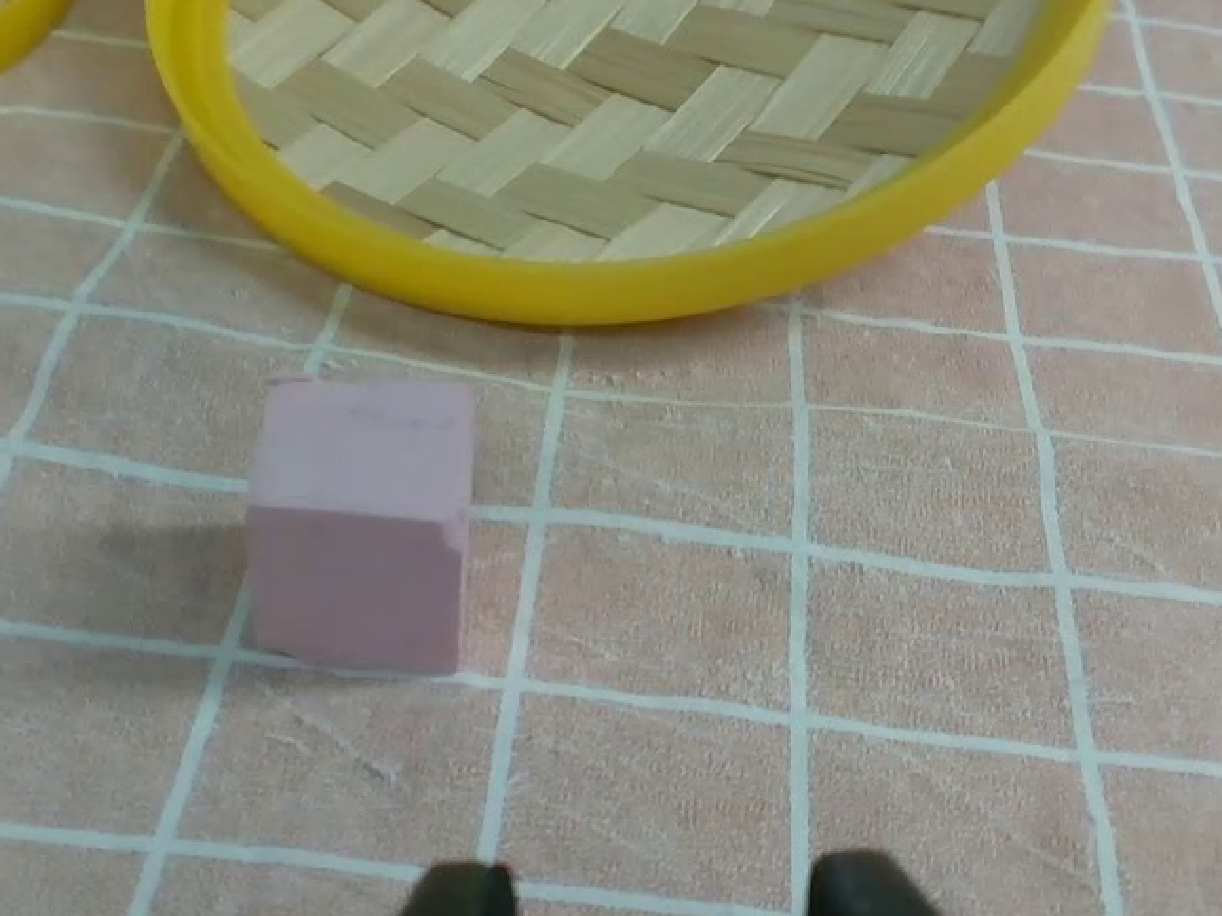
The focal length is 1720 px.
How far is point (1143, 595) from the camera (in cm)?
31.2
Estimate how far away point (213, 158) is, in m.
0.373
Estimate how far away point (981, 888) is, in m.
0.262
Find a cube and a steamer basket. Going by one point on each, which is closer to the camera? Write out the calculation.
Cube: at (363, 464), depth: about 26.9 cm
Steamer basket: at (599, 69), depth: about 40.9 cm
Compare the depths: 26.9 < 40.9
Closer: cube
